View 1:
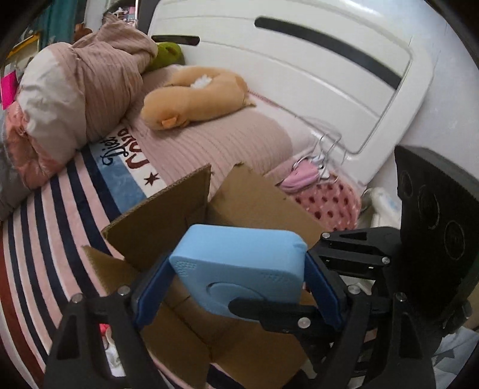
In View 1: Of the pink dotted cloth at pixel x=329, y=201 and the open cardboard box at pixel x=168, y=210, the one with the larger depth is the pink dotted cloth.
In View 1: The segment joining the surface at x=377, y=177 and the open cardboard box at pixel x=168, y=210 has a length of 0.649 m.
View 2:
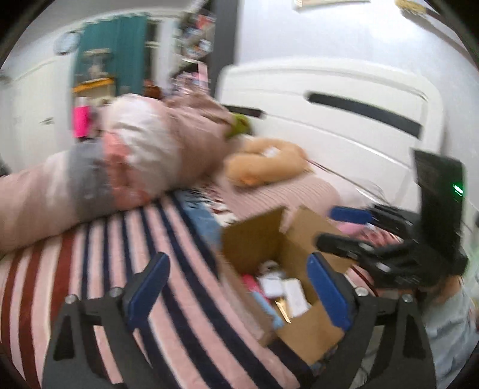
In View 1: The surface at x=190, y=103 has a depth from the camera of 0.365 m.
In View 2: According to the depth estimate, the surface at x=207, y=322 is 0.289 m from the camera.
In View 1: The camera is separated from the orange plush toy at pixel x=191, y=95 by 0.369 m.
